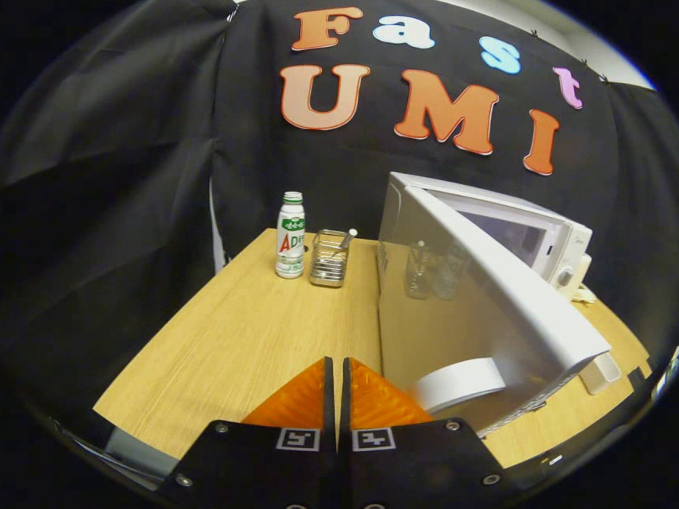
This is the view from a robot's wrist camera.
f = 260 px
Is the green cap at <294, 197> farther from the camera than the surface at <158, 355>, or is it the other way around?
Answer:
the green cap at <294, 197>
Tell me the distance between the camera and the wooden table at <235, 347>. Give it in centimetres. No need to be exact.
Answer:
36 centimetres
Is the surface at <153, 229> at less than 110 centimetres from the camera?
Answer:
yes
